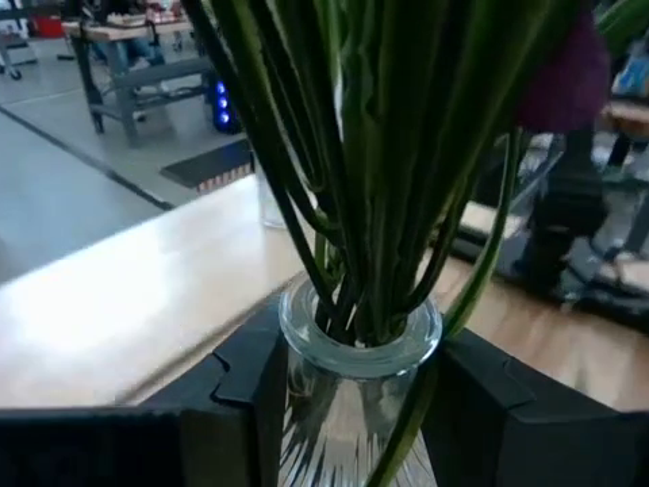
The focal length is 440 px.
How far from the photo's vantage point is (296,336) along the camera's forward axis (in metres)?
0.085

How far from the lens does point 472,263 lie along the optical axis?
67.1 cm

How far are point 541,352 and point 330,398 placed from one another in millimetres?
522

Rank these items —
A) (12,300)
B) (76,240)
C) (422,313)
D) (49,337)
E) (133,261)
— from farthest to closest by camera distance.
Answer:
(76,240), (133,261), (12,300), (49,337), (422,313)

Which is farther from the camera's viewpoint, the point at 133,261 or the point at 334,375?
the point at 133,261

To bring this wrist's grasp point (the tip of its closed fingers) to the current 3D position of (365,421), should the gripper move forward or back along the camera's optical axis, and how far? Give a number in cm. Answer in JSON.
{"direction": "back", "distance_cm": 2.6}

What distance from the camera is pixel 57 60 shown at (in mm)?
5052

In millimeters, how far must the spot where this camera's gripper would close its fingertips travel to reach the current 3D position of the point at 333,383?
30

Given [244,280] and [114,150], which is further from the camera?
[114,150]

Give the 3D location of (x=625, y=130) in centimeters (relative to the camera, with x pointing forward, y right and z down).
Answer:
(134.3, 91.2, -34.2)

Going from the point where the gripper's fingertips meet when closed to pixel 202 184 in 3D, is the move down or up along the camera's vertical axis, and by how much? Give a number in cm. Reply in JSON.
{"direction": "up", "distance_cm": 39.8}

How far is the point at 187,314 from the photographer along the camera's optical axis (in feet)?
1.166

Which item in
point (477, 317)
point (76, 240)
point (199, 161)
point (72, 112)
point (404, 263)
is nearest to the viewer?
point (404, 263)

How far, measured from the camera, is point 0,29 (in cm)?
442.8

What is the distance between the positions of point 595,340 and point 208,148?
3.131 meters

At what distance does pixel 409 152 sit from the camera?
60 millimetres

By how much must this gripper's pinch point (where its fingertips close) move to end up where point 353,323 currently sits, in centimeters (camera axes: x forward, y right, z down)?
(-2.6, -0.2, -0.5)

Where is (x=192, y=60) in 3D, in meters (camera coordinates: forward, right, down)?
(3.485, -1.063, -1.473)

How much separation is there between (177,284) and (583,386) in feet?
1.454

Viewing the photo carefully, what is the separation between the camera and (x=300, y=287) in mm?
93

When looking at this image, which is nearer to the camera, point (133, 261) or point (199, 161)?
point (133, 261)

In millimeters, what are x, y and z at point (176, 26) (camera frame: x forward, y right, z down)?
(3085, -1059, -1549)

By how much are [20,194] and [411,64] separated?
10.787 ft

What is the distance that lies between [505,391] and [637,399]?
0.529 m

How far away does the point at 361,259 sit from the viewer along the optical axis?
0.075 m

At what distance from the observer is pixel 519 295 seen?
0.612m
